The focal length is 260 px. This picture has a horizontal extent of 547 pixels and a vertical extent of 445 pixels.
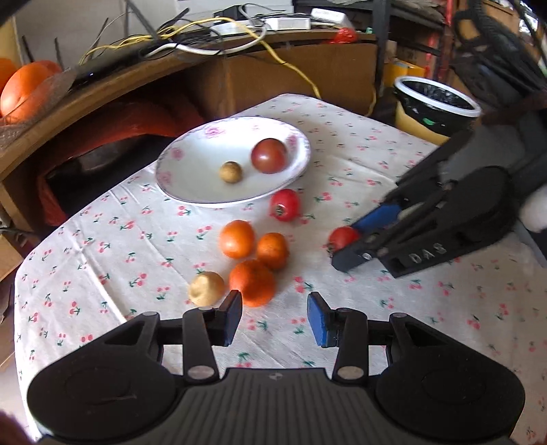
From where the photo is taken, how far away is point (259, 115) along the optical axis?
15.31 inches

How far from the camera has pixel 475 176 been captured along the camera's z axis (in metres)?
0.110

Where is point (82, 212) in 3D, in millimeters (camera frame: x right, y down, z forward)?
(-250, -32, 262)

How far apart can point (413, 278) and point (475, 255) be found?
0.086 meters

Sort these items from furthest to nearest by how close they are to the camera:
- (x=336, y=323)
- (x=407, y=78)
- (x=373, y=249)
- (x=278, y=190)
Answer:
(x=407, y=78) > (x=278, y=190) > (x=373, y=249) > (x=336, y=323)

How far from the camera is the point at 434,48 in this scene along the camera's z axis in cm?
73.4

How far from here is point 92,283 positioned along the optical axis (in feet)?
0.661

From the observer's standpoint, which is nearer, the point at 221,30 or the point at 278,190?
the point at 278,190

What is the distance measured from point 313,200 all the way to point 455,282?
0.550ft

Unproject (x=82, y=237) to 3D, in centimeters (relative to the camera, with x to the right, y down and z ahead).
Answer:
(-22.8, 0.0, 23.9)

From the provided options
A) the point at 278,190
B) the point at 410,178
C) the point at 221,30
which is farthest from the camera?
the point at 221,30

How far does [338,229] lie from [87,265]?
254mm

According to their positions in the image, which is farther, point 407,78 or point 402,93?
point 407,78

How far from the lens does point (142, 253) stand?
0.227 metres

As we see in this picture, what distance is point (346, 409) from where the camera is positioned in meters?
0.044

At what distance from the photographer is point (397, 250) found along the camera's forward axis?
129 millimetres

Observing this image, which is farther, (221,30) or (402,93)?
(402,93)

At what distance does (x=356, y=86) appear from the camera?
54.0 cm

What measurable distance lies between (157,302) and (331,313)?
15.0cm

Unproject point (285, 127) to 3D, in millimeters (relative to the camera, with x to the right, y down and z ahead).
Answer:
(15, -143, 311)

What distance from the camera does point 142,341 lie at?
0.068 meters

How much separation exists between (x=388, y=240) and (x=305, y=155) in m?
0.156

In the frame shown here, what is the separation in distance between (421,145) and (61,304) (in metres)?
0.504
